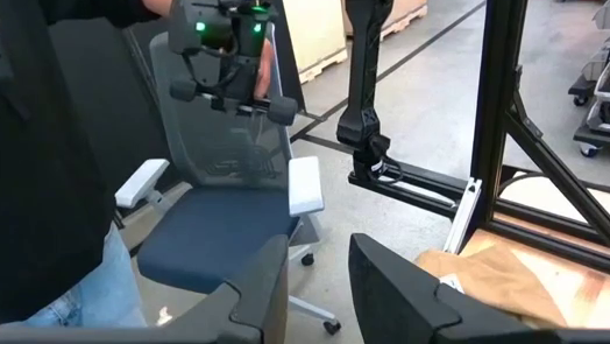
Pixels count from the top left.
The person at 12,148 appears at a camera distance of 0.50 m.
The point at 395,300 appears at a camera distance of 0.07 m.
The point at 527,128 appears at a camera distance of 0.54 m.
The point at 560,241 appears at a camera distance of 0.62 m.
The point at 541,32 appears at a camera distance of 3.55 m.
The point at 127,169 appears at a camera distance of 2.24 m.
